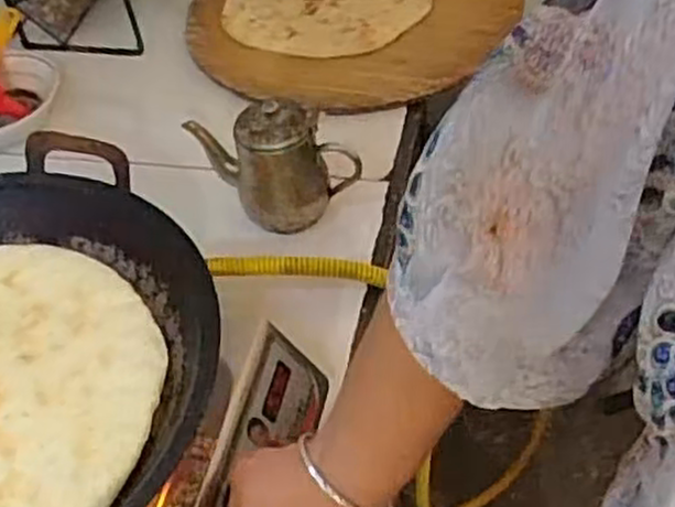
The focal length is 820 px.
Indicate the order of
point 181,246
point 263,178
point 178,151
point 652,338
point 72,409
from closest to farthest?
1. point 652,338
2. point 72,409
3. point 181,246
4. point 263,178
5. point 178,151

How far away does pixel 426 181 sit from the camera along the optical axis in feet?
1.173

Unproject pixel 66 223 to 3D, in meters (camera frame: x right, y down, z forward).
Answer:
(-0.218, -0.024, 0.660)

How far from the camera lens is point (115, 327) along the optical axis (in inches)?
23.21

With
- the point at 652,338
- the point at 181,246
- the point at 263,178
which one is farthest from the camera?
the point at 263,178

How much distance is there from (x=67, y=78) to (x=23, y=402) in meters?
0.631

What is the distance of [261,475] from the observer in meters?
0.492

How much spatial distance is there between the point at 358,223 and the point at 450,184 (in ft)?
1.754

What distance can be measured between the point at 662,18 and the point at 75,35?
0.990 metres

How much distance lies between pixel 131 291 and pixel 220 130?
0.433m

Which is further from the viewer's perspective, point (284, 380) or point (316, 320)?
point (316, 320)

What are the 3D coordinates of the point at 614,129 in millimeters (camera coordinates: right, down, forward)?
(108, -48, 325)

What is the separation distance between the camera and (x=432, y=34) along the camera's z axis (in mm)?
1050

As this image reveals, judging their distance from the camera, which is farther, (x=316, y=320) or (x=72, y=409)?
(x=316, y=320)

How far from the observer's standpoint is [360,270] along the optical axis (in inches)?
31.02

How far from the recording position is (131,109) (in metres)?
1.036

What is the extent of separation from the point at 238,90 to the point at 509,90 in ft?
2.375

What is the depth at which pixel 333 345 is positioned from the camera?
2.571 ft

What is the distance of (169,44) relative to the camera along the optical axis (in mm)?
1168

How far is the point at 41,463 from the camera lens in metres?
0.512

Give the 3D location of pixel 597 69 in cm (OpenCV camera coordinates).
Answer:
(10.1, -7.1, 32.7)

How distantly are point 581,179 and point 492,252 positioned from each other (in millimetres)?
48

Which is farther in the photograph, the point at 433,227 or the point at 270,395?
the point at 270,395
